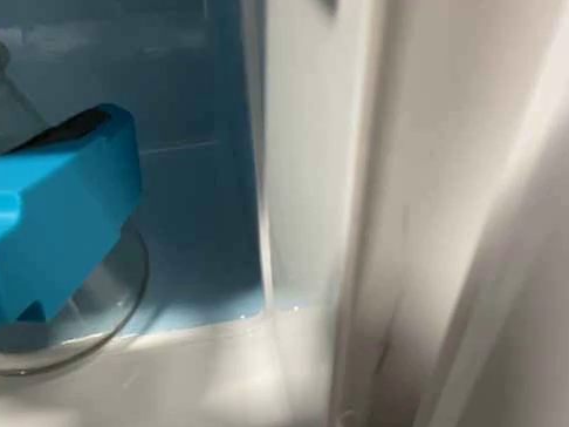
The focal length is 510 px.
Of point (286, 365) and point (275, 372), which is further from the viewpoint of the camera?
point (275, 372)

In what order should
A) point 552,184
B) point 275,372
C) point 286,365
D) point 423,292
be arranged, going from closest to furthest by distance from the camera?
point 552,184
point 423,292
point 286,365
point 275,372

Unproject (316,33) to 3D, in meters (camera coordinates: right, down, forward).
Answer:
(0.004, -0.024, 0.069)

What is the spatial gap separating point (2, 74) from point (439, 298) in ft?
0.451

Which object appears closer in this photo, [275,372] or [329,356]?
[329,356]

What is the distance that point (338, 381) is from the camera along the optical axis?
96 millimetres

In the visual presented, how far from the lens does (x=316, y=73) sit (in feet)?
0.237

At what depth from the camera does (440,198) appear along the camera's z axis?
6.5 centimetres

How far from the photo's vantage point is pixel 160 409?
0.183 m

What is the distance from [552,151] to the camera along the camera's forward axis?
0.173 feet

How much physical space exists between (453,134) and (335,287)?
0.032 metres

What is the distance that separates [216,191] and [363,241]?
19.6cm

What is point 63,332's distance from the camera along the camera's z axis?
0.632 feet

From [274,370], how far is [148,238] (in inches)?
3.64

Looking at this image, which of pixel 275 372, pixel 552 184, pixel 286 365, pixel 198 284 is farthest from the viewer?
pixel 198 284

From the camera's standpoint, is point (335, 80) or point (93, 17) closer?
point (335, 80)

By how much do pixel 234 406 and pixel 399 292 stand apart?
12.5 cm

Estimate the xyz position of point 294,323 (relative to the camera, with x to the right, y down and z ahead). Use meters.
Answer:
(0.003, 0.029, 0.134)

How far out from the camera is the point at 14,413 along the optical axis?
0.183 meters

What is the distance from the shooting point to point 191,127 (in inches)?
11.06

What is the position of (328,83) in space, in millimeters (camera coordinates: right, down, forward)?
(6, -17, 67)

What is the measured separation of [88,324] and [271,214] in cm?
9.5

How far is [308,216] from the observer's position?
3.67 inches
